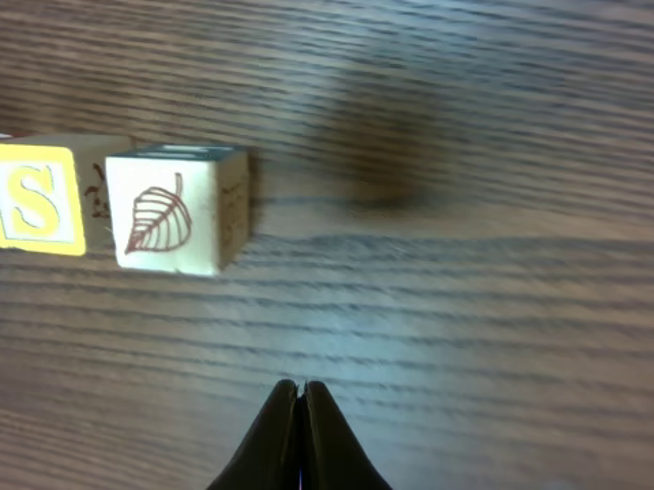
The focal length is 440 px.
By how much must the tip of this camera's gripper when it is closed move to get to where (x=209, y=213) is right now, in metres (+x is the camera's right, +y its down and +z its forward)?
(-0.023, -0.042, 0.014)

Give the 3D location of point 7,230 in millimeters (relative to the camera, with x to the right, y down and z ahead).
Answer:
(-89, -4, 117)

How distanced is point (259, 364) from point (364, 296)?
1.83 inches

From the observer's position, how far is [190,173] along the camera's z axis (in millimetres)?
106

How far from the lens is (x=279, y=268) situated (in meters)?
0.14

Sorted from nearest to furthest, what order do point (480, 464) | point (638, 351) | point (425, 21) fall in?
1. point (425, 21)
2. point (638, 351)
3. point (480, 464)

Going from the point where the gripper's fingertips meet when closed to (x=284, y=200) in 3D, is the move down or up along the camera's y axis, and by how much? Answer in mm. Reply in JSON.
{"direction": "up", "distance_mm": 48}

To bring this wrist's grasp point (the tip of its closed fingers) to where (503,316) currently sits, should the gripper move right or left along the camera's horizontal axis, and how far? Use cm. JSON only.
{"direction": "right", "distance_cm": 6.0}

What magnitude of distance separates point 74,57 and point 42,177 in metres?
0.04

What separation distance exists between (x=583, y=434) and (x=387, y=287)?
0.08 meters

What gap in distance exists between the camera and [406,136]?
126 mm

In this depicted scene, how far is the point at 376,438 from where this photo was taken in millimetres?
160

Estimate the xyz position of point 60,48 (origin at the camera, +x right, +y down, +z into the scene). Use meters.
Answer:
(-0.082, -0.061, 0.129)

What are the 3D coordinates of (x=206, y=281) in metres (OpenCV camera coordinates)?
(-0.041, 0.012, 0.149)

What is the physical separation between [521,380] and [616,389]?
0.03m

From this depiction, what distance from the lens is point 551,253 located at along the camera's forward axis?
0.13 m

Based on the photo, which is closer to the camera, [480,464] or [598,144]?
[598,144]

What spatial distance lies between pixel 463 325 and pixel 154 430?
4.98 inches

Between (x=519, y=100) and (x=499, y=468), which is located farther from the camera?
(x=499, y=468)

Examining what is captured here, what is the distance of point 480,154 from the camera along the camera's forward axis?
0.12m

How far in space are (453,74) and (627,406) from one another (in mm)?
116

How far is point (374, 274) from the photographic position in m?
0.14

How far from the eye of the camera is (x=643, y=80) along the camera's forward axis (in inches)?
4.55

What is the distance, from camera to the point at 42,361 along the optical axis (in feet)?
0.56

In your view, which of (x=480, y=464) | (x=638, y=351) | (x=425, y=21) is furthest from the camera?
(x=480, y=464)

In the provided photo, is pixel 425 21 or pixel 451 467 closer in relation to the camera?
pixel 425 21

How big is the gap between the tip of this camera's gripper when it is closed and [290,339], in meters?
0.06
